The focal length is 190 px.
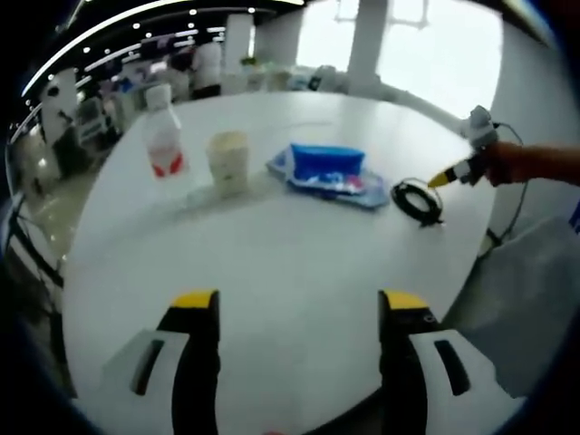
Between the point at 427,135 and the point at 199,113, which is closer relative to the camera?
the point at 199,113

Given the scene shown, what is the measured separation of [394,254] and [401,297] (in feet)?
0.52

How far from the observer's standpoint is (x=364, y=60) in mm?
2136

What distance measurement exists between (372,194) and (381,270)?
13.8 centimetres

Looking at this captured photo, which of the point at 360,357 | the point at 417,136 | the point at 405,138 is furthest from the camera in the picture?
the point at 417,136

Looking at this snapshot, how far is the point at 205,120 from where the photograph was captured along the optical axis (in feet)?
1.72

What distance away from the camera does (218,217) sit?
24.3cm

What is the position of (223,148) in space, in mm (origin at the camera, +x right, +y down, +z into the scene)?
(-107, -93, 252)

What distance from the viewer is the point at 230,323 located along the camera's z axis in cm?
15.2

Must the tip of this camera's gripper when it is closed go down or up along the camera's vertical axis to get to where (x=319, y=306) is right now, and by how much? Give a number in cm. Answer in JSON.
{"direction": "down", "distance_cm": 4.3}

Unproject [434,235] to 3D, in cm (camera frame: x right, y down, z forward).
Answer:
(23.3, 3.7, 26.7)

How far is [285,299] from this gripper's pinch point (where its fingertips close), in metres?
0.07

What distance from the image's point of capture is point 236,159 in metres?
0.24

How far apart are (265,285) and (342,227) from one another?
0.419 ft

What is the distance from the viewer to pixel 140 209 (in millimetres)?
232

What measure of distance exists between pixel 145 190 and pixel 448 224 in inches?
22.41

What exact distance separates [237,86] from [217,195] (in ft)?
9.38

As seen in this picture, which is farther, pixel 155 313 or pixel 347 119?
pixel 347 119

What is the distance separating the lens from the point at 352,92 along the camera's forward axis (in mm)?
1324

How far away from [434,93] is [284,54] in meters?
3.71

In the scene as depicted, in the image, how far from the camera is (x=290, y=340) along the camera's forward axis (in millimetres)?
148

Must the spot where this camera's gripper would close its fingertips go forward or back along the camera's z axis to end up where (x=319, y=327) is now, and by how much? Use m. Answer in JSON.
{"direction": "forward", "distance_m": 0.035}

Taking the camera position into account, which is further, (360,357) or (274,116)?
(274,116)

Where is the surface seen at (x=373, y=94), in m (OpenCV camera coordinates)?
(0.693, -1.077, 1.415)

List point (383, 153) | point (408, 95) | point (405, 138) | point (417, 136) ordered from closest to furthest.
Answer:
1. point (383, 153)
2. point (405, 138)
3. point (417, 136)
4. point (408, 95)

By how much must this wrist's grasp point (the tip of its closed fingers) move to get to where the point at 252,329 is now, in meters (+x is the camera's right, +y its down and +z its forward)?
(-0.039, 0.057, 0.027)

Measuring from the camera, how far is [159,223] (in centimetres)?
22.1
